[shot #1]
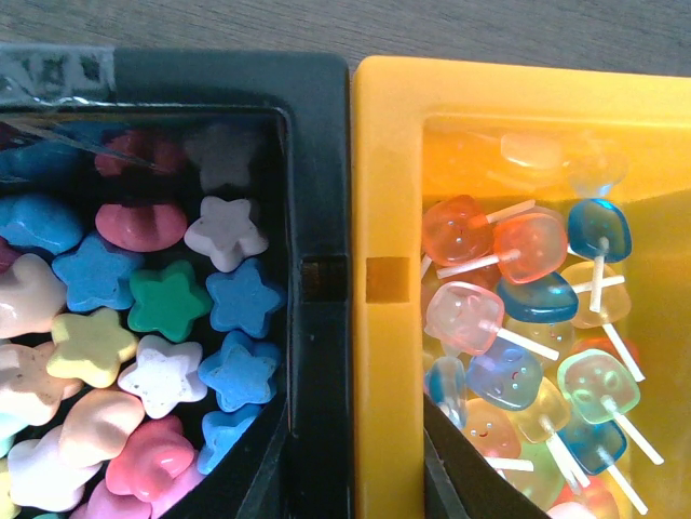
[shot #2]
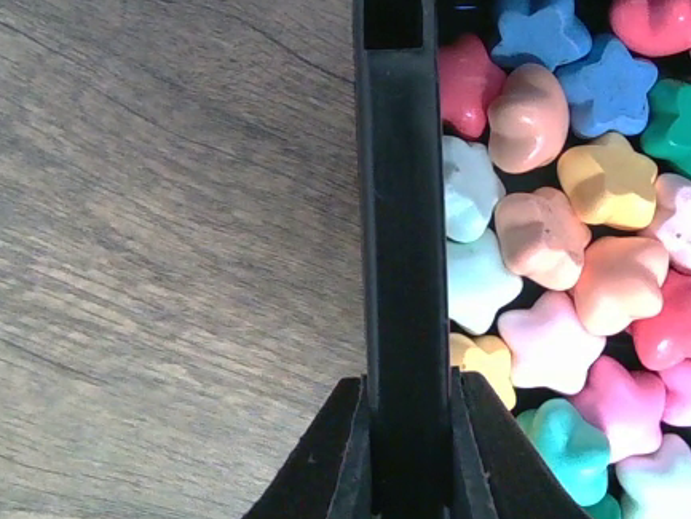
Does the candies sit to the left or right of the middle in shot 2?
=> right
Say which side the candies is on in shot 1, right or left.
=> left
